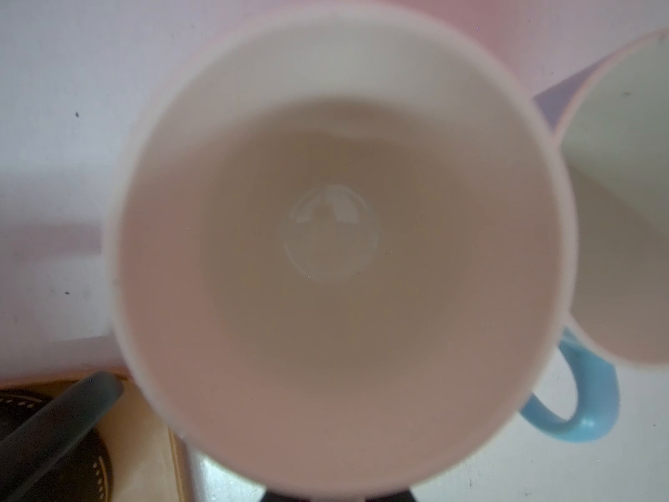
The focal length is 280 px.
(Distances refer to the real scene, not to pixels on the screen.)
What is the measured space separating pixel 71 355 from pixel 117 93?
5.35 inches

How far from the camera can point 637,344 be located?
0.267ft

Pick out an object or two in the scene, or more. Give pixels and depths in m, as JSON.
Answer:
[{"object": "blue handle", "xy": [585, 404], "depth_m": 0.090}]

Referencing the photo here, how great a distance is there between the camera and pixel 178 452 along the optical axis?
164mm

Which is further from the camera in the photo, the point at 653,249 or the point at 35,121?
the point at 35,121

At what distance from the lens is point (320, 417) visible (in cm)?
6.8

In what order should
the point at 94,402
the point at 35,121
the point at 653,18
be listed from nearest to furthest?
the point at 94,402 < the point at 35,121 < the point at 653,18

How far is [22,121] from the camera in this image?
0.140 meters

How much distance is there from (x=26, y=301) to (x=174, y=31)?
0.513 ft

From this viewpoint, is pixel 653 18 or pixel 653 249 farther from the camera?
pixel 653 18

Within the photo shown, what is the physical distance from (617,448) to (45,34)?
1.404ft

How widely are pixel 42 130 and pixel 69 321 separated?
95 mm

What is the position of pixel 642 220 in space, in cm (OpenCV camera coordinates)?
(11.1, -1.0, 10.3)

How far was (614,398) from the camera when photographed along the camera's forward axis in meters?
0.088

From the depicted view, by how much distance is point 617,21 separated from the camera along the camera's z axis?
17.5 cm

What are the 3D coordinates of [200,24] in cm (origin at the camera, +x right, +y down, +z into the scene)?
(-7.0, -11.2, 14.7)

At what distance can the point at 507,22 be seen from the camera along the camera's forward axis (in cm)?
16.7

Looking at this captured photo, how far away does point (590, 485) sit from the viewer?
208mm
